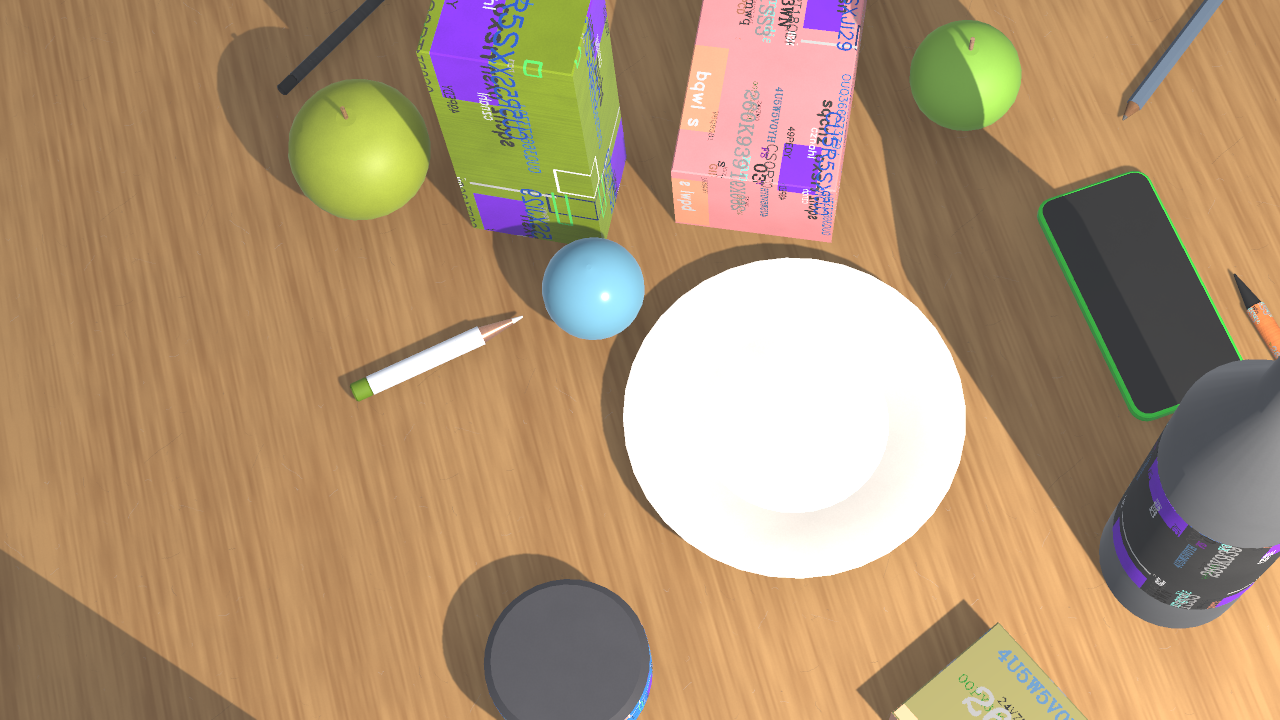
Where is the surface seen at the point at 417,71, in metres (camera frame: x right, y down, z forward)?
(-0.134, -0.174, 1.095)

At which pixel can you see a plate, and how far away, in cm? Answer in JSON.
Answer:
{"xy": [794, 418], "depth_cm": 99.4}

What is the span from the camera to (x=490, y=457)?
1.000 m

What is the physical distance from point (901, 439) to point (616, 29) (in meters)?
0.311

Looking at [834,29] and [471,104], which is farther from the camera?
[834,29]

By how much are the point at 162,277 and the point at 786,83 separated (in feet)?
1.237

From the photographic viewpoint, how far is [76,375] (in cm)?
103.3

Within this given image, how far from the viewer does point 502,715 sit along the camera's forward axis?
91.6cm

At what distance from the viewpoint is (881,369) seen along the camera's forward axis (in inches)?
39.33

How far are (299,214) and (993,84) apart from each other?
406 millimetres

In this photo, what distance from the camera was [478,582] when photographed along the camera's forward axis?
973mm

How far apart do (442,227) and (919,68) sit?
0.288m

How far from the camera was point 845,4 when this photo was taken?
1.020 m

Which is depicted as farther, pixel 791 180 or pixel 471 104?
pixel 791 180

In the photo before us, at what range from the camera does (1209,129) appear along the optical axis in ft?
3.442

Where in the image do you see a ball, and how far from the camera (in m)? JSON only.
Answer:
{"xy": [593, 288], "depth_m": 0.975}

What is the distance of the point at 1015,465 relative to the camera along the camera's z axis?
3.216ft

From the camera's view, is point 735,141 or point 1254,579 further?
point 735,141

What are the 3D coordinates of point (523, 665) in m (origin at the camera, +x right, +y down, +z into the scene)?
(-0.059, 0.155, 0.919)
